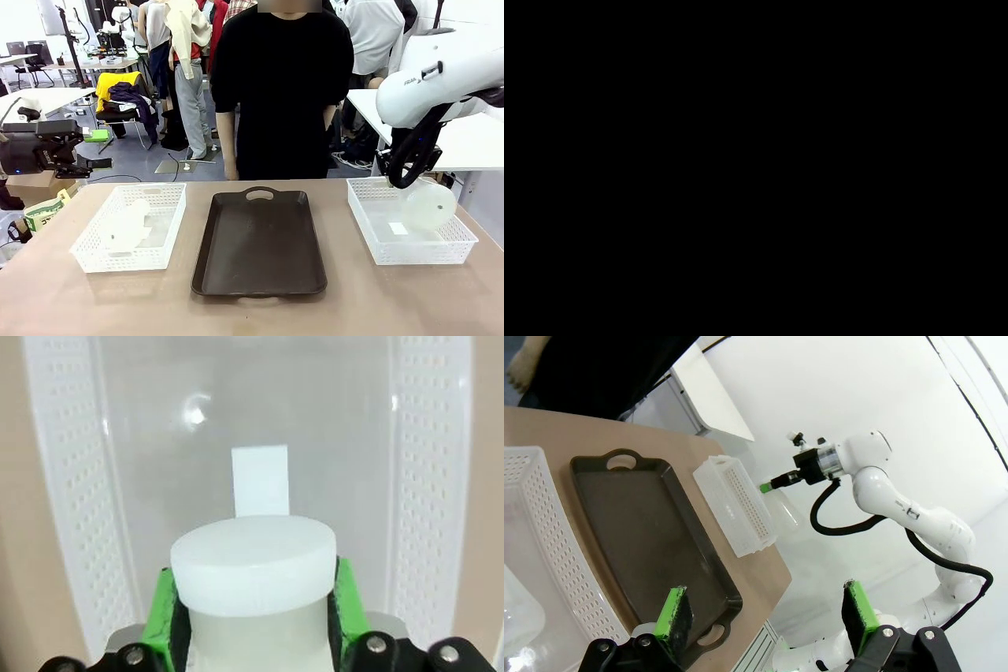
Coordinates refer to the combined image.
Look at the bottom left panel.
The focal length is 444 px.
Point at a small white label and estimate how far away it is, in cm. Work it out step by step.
Pixel: (258, 481)
Opposite edges: (233, 482), (287, 479)
Size in pixels = sqrt((287 - 233)**2 + (482 - 479)**2) = 54 px
Physical size ~ 3.5 cm
Distance = focal length * physical size / size in pixels = 444 * 3.5 / 54 = 28.8 cm
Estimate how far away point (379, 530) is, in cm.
30.2
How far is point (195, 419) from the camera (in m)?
0.27
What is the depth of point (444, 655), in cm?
10.2
